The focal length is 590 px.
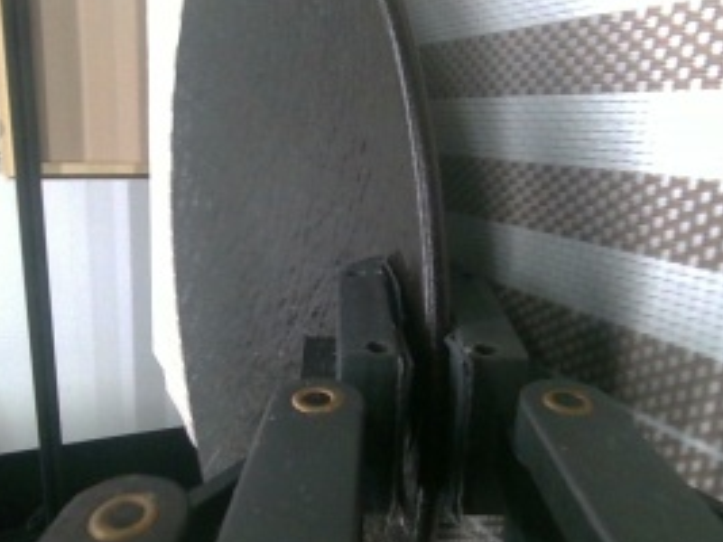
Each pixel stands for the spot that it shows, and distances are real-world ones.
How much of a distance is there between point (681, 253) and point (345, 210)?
7.7 cm

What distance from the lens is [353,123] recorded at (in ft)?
0.42

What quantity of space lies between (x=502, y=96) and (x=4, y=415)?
142.0 cm

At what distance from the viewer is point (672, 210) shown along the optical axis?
0.08m

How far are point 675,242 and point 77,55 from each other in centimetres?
141.1

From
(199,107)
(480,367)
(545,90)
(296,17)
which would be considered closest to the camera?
(480,367)

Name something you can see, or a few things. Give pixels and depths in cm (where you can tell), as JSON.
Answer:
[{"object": "mat", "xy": [691, 182], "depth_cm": 7.9}, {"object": "plate", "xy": [299, 182]}]

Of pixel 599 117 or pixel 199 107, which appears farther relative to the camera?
pixel 199 107

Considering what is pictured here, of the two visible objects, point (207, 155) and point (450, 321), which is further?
point (207, 155)

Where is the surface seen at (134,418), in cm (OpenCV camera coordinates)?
(-56.2, 36.4, 142.7)

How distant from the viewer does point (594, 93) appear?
0.09m

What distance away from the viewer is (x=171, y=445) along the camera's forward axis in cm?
126.5

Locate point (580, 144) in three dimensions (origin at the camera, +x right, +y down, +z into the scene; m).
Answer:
(0.035, -0.020, 0.094)

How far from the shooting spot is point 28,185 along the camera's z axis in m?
1.01

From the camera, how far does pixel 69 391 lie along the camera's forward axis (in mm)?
1353

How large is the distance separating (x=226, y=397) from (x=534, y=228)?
0.530 ft

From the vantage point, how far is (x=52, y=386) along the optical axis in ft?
3.50

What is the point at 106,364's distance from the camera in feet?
4.51
